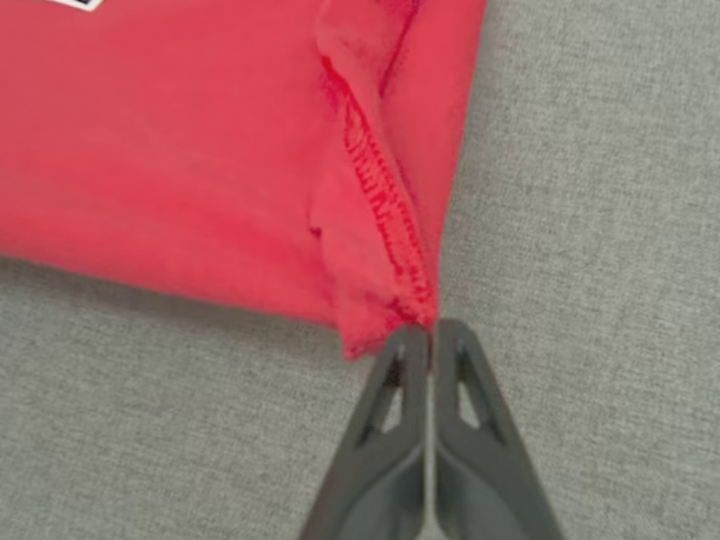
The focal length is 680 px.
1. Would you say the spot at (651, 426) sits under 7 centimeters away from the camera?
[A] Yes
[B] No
[B]
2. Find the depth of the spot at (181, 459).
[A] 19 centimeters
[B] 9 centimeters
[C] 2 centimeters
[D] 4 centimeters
[A]
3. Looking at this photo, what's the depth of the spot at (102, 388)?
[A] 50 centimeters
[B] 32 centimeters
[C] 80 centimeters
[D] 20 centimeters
[D]
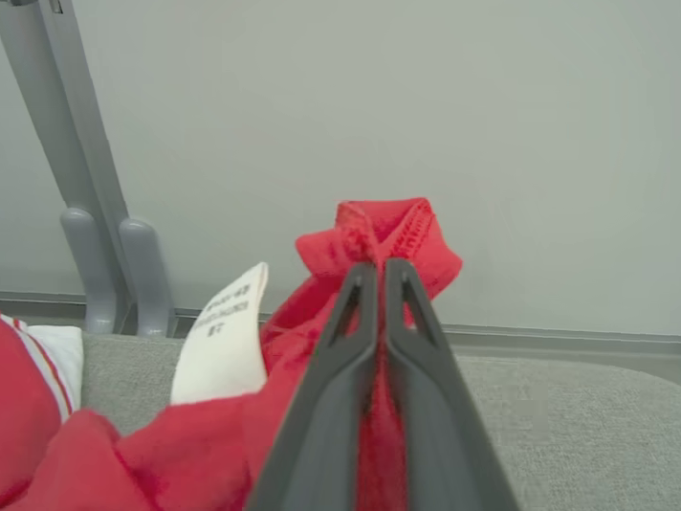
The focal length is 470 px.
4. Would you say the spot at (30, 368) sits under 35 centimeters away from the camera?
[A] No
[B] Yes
[B]
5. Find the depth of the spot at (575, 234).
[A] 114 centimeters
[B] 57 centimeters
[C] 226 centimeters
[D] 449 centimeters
[B]
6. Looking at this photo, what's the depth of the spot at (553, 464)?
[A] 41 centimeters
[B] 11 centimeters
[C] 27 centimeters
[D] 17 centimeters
[C]
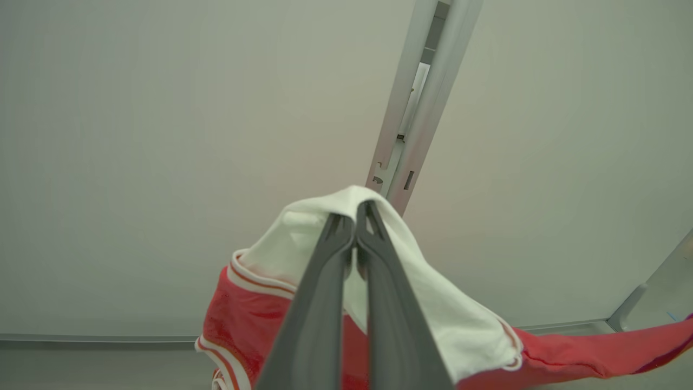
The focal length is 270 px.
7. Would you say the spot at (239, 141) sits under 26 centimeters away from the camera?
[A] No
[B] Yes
[A]
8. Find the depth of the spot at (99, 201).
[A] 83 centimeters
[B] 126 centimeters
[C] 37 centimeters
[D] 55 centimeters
[C]
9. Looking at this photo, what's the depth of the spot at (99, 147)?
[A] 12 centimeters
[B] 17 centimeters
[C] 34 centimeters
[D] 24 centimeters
[C]
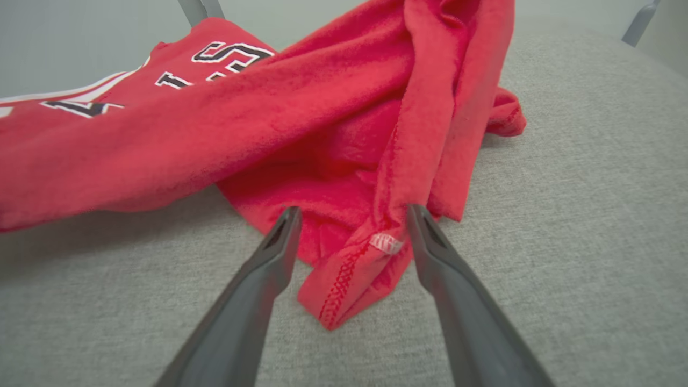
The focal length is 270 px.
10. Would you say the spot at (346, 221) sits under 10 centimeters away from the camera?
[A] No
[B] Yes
[A]
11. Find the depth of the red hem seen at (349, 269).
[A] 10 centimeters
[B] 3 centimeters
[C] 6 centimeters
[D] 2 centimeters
[A]
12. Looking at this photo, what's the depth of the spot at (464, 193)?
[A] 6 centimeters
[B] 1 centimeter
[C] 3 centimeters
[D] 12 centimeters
[D]
